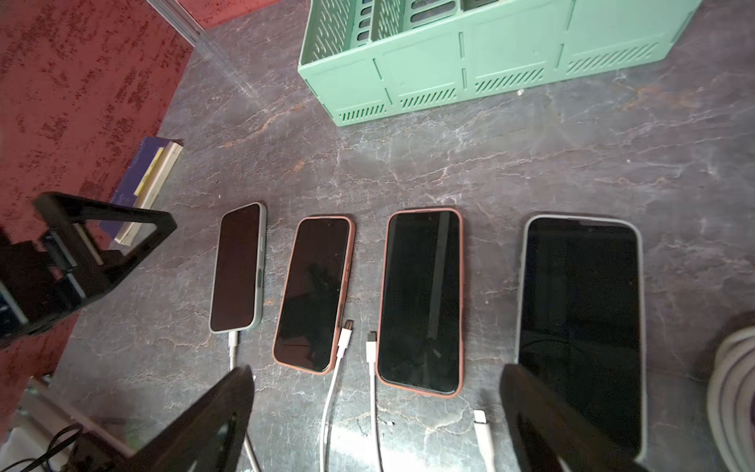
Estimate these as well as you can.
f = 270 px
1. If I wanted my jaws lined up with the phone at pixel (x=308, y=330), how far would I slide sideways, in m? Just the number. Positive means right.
-0.068
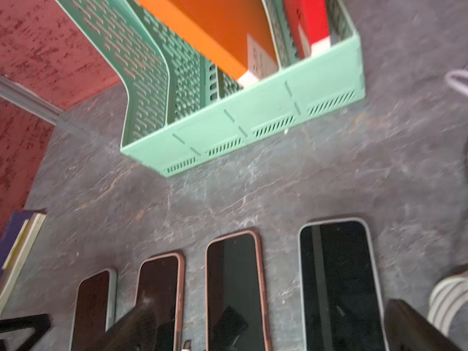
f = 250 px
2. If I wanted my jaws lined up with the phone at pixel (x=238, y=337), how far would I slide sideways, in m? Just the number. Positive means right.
-0.031
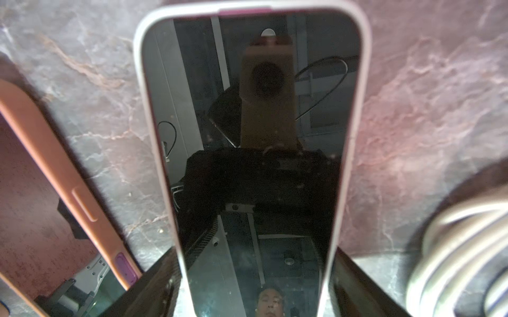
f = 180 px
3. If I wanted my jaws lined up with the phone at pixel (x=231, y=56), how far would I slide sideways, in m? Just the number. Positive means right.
-0.008
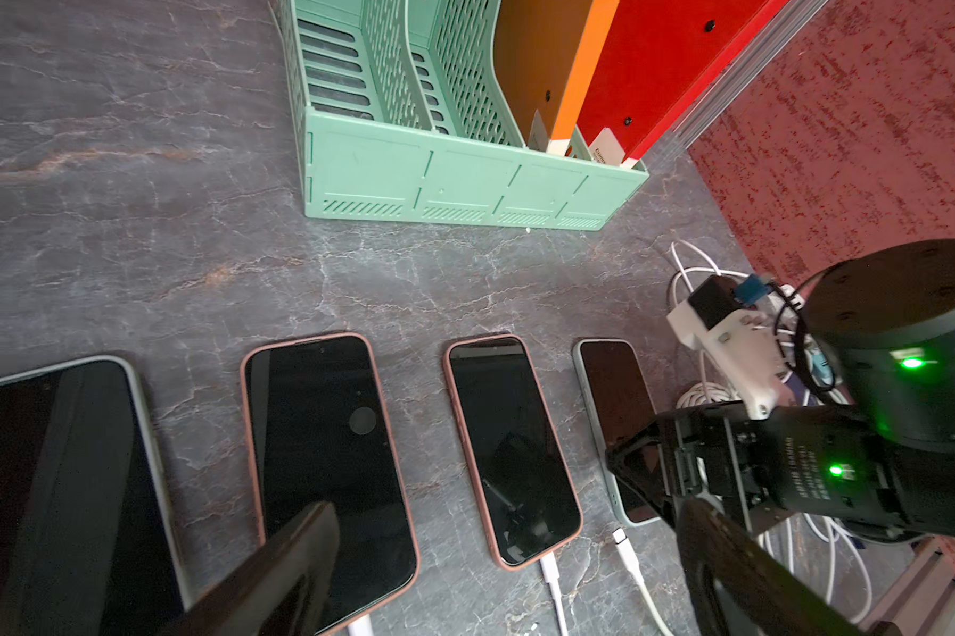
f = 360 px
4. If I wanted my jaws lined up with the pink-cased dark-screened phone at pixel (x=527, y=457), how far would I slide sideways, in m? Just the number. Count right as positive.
+0.015
